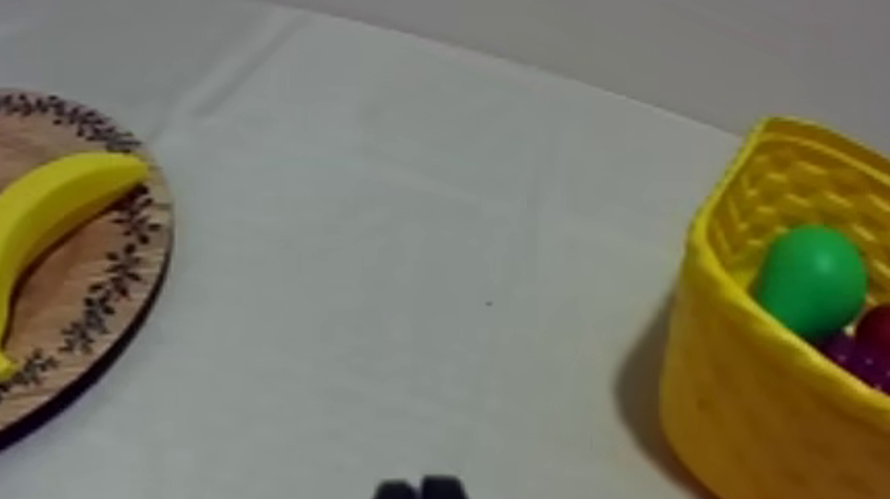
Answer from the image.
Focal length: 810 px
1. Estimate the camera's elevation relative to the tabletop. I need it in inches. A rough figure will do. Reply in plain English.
The lens's height over the tabletop is 11 inches.
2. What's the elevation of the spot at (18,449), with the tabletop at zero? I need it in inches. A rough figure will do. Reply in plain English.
Measured up from the tabletop, the spot at (18,449) is at 0 inches.
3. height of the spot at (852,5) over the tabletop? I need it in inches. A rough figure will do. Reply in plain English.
The spot at (852,5) is 5 inches above the tabletop.
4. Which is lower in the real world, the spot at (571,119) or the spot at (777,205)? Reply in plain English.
The one that's lower is the spot at (571,119).
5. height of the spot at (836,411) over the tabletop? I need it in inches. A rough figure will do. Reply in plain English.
Relative to the tabletop, the height of the spot at (836,411) is 3 inches.
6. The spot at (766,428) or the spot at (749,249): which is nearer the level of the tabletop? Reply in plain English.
The one that's lower is the spot at (749,249).
